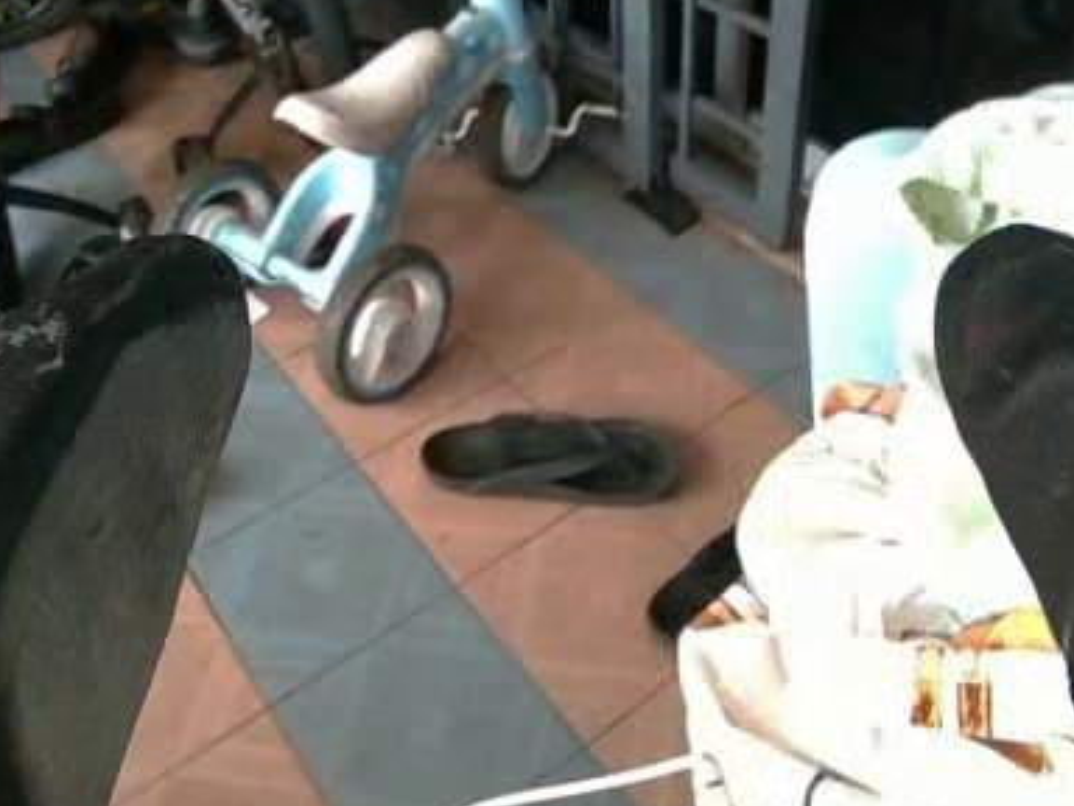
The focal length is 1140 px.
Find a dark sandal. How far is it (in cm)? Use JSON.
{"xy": [552, 451], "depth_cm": 109.7}
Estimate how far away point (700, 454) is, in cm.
113.2
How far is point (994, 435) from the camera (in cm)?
9.4
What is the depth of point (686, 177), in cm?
139.2
